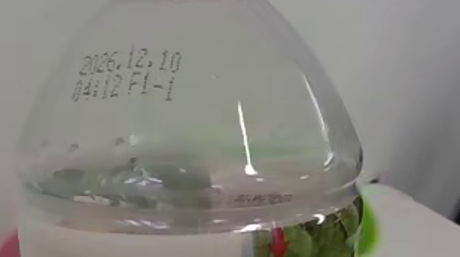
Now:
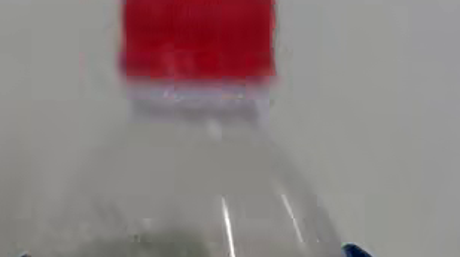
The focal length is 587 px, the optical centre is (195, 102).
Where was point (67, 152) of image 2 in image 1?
[43, 28]
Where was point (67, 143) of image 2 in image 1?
[43, 22]
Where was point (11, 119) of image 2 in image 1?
[11, 5]
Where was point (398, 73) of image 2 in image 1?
out of view
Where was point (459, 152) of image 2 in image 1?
[326, 55]
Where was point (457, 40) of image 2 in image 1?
out of view
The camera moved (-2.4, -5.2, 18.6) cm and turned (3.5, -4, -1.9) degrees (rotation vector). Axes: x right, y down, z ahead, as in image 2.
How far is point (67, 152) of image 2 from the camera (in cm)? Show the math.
Same point in image 1: (43, 28)
Lens distortion: small
Corrected for the turn = (43, 28) rotated by (-3.5, 4, 1.9) degrees = (89, 61)
Shift in y = 61 − 152 = -91 px
Pixels from centre = 61 − 102 = -41 px
Depth = (focal length × move down − pixels from centre × move ahead) ÷ shift = (587 × (-5.2) − (-41) × 18.6) ÷ (-91) = (-3052.4 − (-762.6)) ÷ (-91) = -2289.8 ÷ (-91) = 25.2 cm
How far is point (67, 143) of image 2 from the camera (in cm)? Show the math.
Same point in image 1: (43, 22)
Lens distortion: small
Corrected for the turn = (43, 22) rotated by (-3.5, 4, 1.9) degrees = (89, 55)
Shift in y = 55 − 143 = -88 px
Pixels from centre = 55 − 102 = -47 px
Depth = (focal length × move down − pixels from centre × move ahead) ÷ shift = (587 × (-5.2) − (-47) × 18.6) ÷ (-88) = (-3052.4 − (-874.2)) ÷ (-88) = -2178.2 ÷ (-88) = 24.8 cm
